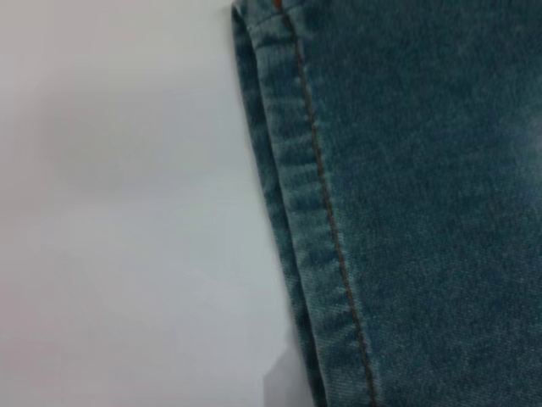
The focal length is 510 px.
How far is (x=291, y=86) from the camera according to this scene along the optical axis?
7.94 inches

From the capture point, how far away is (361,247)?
0.198m

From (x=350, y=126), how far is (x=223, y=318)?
9.0 centimetres

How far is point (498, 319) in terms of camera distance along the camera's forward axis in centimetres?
18.9

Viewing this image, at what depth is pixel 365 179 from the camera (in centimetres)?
19.7

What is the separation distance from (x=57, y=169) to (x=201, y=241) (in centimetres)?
6.8

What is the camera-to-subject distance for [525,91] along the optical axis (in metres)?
0.190

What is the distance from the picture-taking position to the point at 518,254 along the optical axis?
189 mm

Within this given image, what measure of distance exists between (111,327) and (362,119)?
0.130 m

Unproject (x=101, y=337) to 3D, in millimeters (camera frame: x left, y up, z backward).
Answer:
(67, -54, -212)

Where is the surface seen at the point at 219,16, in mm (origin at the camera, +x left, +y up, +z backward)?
(18, 75, -206)

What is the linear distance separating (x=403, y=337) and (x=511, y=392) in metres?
0.041

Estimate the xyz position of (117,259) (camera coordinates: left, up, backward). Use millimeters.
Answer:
(61, -22, -211)

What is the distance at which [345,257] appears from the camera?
198 mm

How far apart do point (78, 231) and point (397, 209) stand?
129mm

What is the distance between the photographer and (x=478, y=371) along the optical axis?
0.615 ft

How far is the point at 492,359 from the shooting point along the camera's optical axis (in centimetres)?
18.7

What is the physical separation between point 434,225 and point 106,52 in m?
0.147
